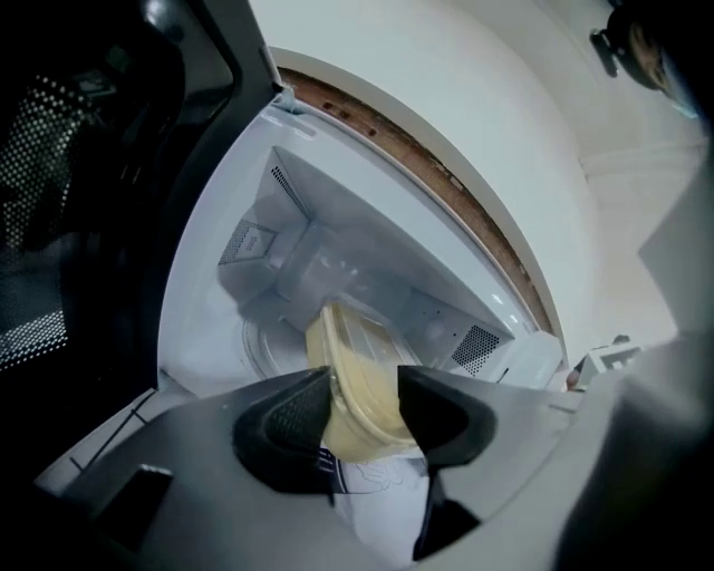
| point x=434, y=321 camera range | 27.6 cm |
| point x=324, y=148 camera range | 8.1 cm |
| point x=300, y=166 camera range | 8.9 cm |
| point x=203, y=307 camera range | 12.0 cm |
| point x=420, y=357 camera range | 25.8 cm |
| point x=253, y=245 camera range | 21.0 cm |
